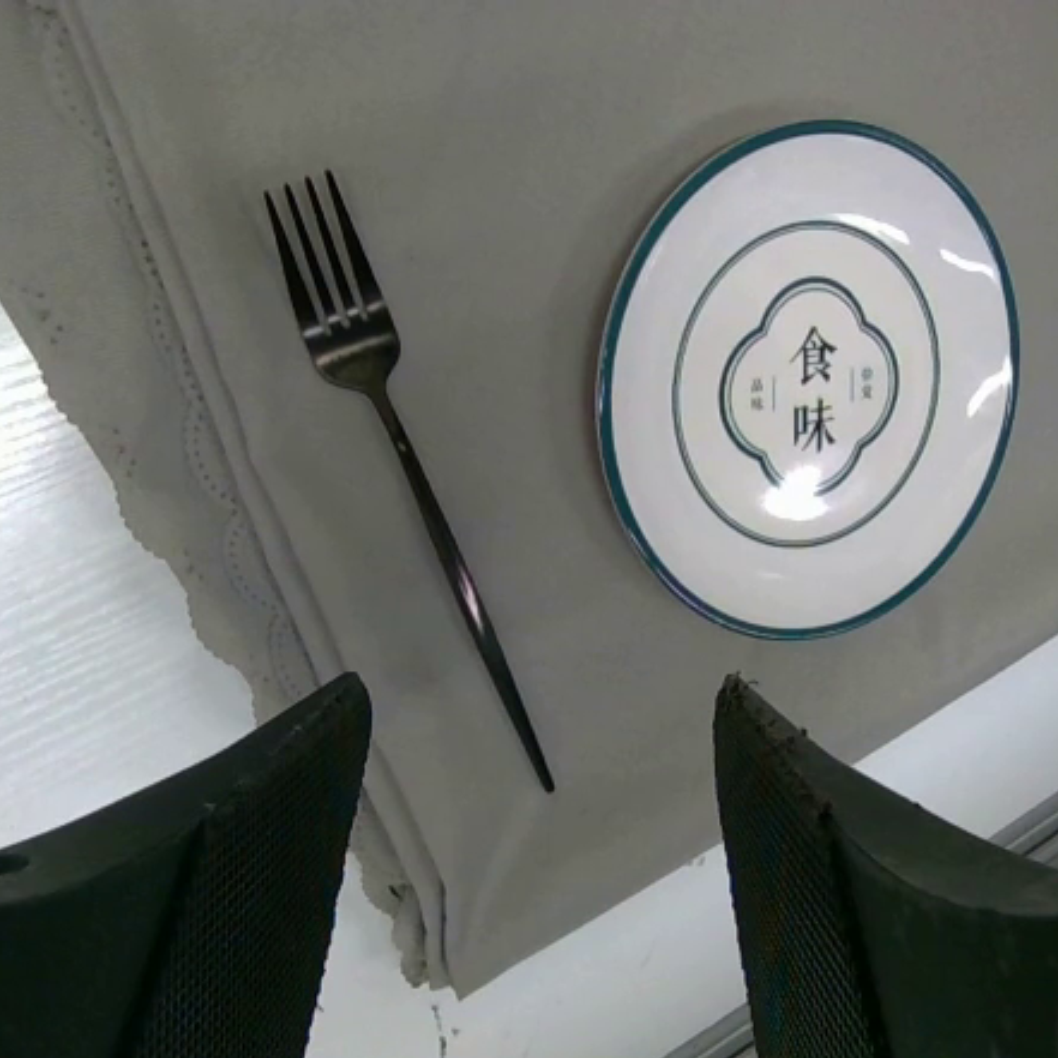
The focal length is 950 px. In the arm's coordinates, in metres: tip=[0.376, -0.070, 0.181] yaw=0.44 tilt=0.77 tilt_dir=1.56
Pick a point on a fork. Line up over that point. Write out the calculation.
Fork: at (406, 469)
Going straight down, the gripper lands at: (360, 542)
Error right in the image ≈ 0.015 m
Error up in the image ≈ 0.023 m
Image right, in the arm's axes = (cos(yaw), sin(yaw)) = (cos(0.44), sin(0.44)) = (0.905, 0.426)
Image up, in the arm's axes = (-sin(yaw), cos(yaw)) = (-0.426, 0.905)
Move = error right * image right + error up * image up = 0.015 * (0.905, 0.426) + 0.023 * (-0.426, 0.905) = (0.004, 0.027) m
New position = tip + move = (0.376, -0.070) + (0.004, 0.027) = (0.380, -0.043) m
Distance to move = sqrt(0.004^2 + 0.027^2) = 0.027 m
Lined up before the move (within 0.02 m)? 0.027 >= 0.02, so no
